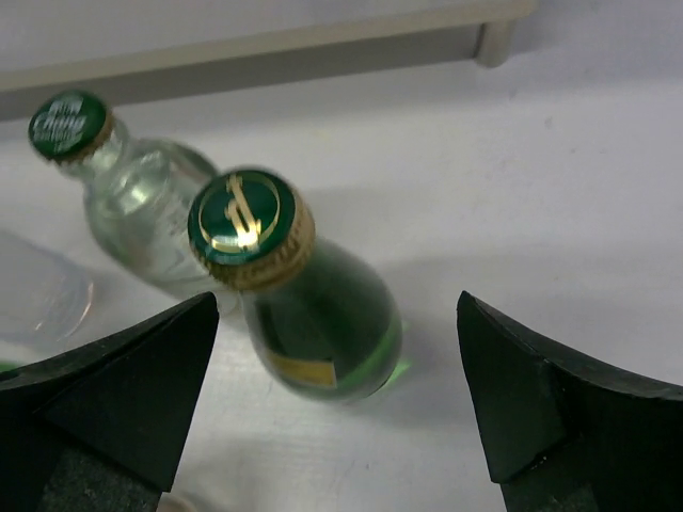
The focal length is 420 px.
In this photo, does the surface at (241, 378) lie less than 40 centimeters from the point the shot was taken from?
Yes.

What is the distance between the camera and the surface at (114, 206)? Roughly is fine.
I'd say 17 centimeters.

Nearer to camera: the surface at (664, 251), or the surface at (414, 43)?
That would be the surface at (664, 251).

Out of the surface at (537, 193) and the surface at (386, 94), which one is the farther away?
The surface at (386, 94), by depth.

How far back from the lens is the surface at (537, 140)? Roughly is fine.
About 31 centimeters from the camera.

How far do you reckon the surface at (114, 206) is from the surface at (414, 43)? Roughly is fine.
About 29 centimeters.

